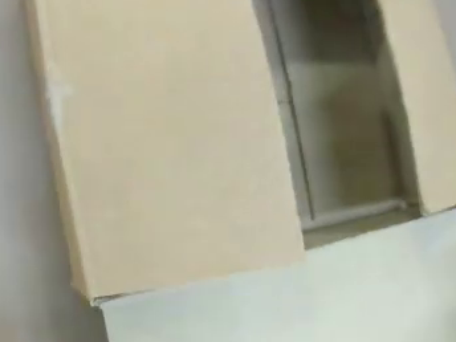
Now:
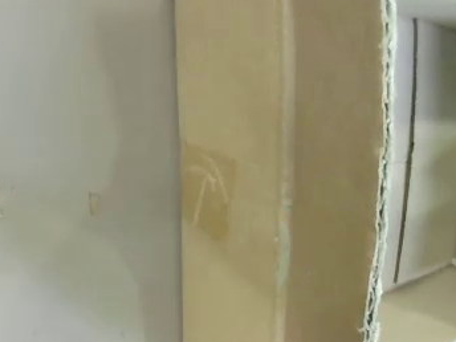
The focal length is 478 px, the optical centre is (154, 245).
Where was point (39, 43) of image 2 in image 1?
out of view
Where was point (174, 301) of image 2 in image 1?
[53, 220]
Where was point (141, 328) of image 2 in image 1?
[25, 243]
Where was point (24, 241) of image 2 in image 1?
out of view
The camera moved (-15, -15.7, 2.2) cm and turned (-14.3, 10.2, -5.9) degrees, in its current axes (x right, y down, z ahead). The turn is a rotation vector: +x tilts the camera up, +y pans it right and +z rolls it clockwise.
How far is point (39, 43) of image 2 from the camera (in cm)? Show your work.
Match in image 1: out of view, so can't triangulate
Depth by eye ≈ 22.7 cm
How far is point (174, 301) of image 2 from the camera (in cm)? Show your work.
Match in image 1: (53, 220)
Lens distortion: small
Without the rotation = (53, 220) rotated by (14.3, -10.2, 5.9) degrees = (-38, 75)
Disparity in y = 75 − 301 = -226 px
Pixels from centre = 75 − 245 = -170 px
Depth = (focal length × move down − pixels from centre × move ahead) / disparity = (478 × (-15.7) − (-170) × 2.2) / (-226) = (-7504.6 − (-374)) / (-226) = -7130.6 / (-226) = 31.6 cm
